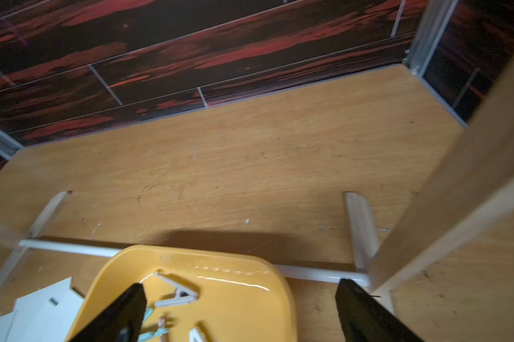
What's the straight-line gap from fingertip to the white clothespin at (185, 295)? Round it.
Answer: 21 cm
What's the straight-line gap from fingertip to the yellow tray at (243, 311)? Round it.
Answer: 18 cm
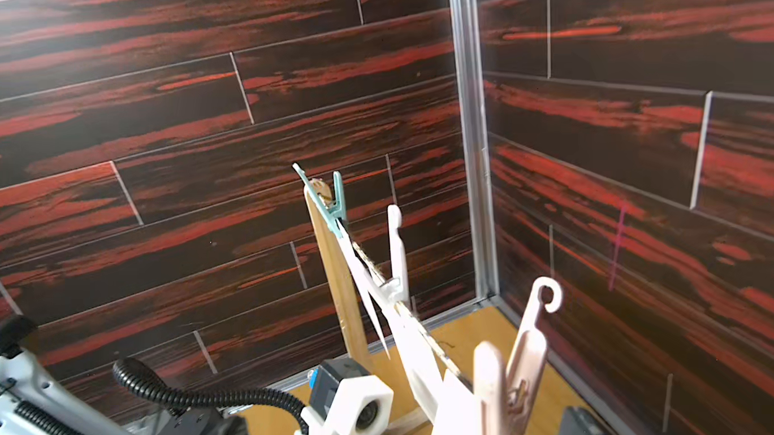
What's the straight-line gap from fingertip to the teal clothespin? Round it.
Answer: 29 cm
